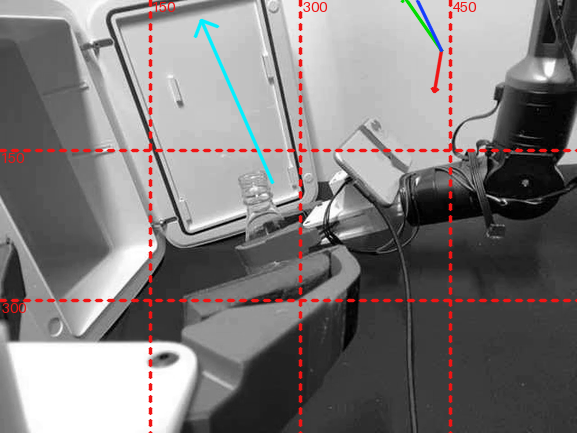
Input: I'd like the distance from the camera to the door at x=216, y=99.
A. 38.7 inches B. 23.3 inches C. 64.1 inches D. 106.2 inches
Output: B. 23.3 inches
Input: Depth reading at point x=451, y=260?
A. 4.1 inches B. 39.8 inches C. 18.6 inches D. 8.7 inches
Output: C. 18.6 inches
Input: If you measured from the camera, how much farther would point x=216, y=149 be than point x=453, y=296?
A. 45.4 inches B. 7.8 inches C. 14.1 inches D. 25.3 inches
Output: B. 7.8 inches
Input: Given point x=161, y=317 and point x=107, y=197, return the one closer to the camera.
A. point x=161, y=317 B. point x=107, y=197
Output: A. point x=161, y=317
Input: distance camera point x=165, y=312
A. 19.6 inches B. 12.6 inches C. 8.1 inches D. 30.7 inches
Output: A. 19.6 inches
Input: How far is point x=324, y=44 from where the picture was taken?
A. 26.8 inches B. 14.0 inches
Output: A. 26.8 inches
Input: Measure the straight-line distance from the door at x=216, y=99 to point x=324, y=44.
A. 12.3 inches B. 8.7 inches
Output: B. 8.7 inches
